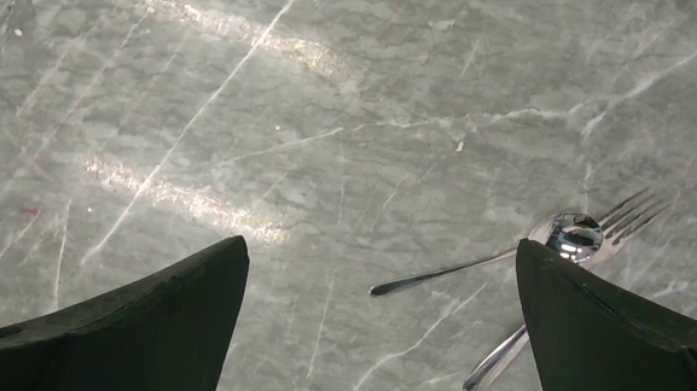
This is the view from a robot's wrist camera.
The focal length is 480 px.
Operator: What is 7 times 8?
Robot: 7 times 8 is 56.
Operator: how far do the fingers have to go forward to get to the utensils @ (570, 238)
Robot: 9.2cm
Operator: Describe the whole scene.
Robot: A grey surface with white, marble-like veins fills the view, with two bright streaks of reflected light on the left. A shiny spoon and fork lie crossed at the right. Two dark gripper fingers reach in from the bottom corners, and the right one hides part of the fork.
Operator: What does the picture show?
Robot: A metal spoon and fork lie crossed on a grey marbled surface, with two dark gripper fingers in the foreground.
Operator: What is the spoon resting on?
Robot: The spoon's bowl is lying across the fork, on the grey marbled surface.
